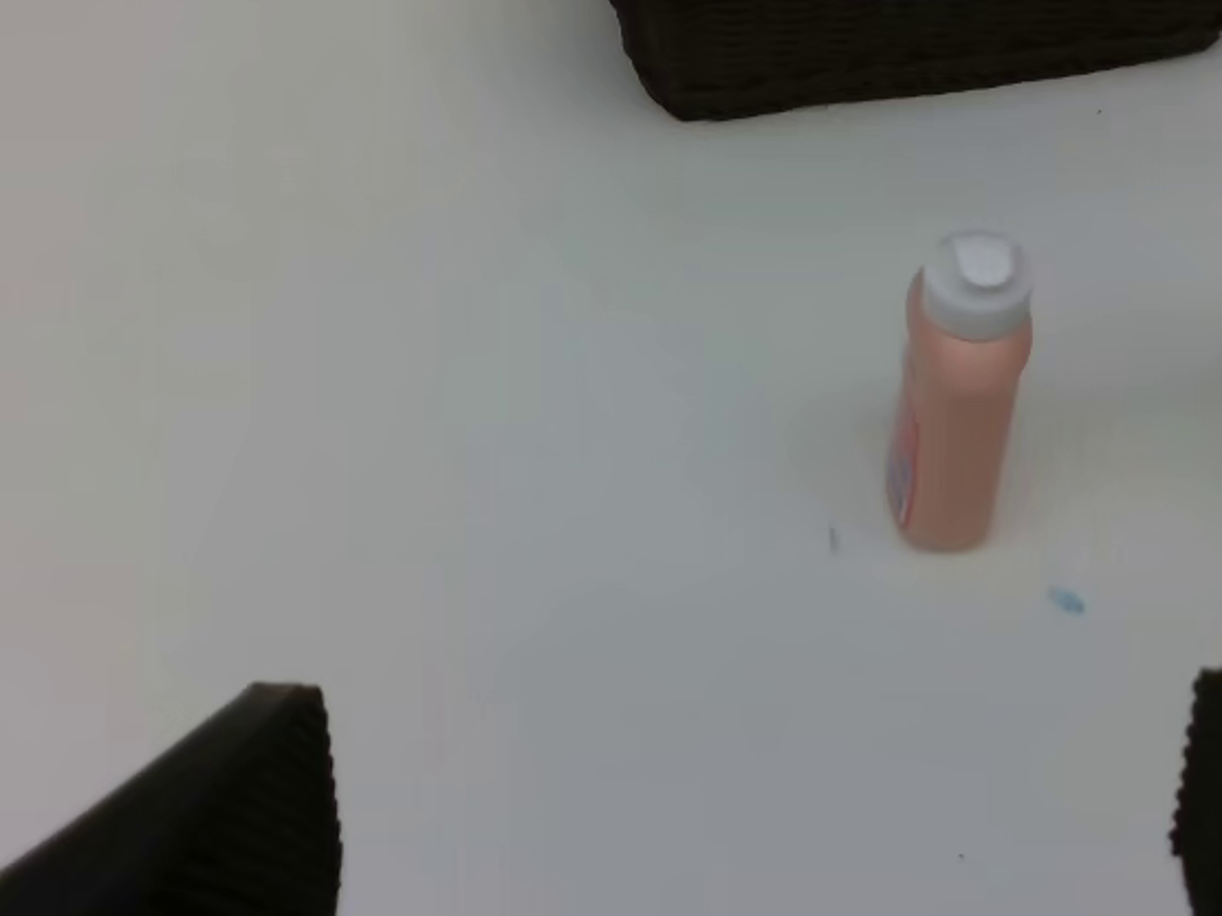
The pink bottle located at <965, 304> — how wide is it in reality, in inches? The pink bottle located at <965, 304>: about 1.2 in.
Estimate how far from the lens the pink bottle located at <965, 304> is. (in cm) 34.2 cm.
